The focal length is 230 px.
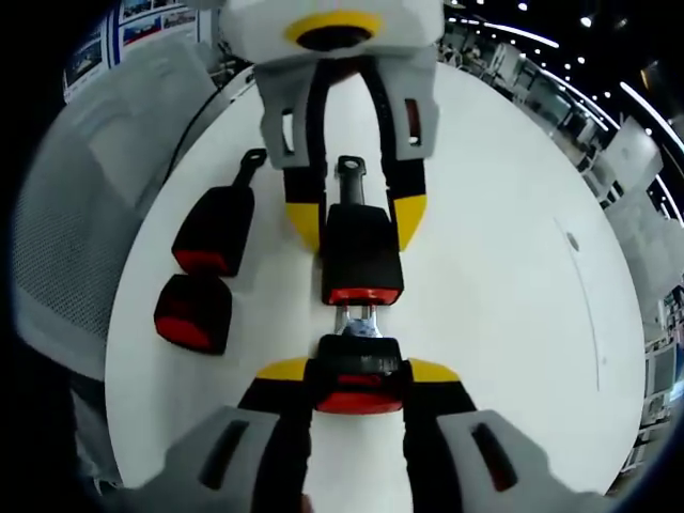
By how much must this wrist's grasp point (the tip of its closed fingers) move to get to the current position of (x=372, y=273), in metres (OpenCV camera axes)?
(0.011, -0.055, 0.014)

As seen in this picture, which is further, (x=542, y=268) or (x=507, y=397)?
(x=542, y=268)

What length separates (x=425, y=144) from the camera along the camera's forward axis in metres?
0.106

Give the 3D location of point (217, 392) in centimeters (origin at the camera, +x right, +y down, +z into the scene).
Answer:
(-8.7, 8.7, 11.4)

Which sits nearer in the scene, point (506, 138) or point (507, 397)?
point (507, 397)

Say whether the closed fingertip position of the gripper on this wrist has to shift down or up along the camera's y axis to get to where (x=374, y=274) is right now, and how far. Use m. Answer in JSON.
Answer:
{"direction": "up", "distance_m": 0.054}

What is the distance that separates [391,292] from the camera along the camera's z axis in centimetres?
13.8

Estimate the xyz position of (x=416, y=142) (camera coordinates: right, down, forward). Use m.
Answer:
(0.037, -0.065, 0.108)

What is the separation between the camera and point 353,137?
0.853 feet

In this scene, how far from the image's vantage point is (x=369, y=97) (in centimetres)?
34.4

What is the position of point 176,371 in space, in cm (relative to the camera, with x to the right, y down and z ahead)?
(-12.3, 7.8, 11.3)

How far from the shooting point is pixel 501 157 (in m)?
0.321

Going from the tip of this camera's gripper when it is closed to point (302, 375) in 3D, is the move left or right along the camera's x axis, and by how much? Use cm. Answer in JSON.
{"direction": "left", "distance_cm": 2.3}

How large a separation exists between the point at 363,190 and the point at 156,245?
20.9cm

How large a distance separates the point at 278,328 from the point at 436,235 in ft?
0.513

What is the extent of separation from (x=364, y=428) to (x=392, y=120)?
0.181 meters

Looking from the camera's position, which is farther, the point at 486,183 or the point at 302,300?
the point at 486,183

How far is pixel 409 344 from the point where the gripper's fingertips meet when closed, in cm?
4.5

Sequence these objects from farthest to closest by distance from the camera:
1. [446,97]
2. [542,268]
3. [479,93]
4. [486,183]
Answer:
1. [479,93]
2. [446,97]
3. [486,183]
4. [542,268]

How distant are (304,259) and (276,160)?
3.08 inches

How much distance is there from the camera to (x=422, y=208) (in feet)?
0.441

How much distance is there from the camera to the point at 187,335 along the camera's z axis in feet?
0.349

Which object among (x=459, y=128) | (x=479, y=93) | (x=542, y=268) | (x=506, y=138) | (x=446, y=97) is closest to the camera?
(x=542, y=268)

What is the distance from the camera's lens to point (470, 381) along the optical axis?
139 mm

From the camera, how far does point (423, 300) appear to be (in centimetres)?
16.6

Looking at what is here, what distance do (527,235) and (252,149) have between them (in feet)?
1.180
